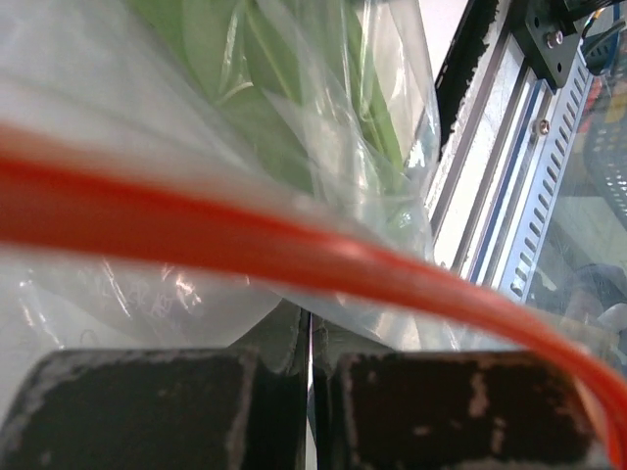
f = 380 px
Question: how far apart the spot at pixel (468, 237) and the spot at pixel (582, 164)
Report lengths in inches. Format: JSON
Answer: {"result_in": 6.3}

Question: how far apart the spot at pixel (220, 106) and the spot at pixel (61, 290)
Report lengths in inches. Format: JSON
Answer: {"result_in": 3.0}

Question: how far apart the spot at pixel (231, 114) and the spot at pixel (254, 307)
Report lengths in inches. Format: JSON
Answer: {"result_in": 2.7}

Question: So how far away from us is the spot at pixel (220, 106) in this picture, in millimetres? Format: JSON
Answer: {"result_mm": 128}

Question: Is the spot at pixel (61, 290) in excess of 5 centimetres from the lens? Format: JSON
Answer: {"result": true}

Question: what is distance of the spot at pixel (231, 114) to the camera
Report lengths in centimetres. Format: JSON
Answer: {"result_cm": 13.0}

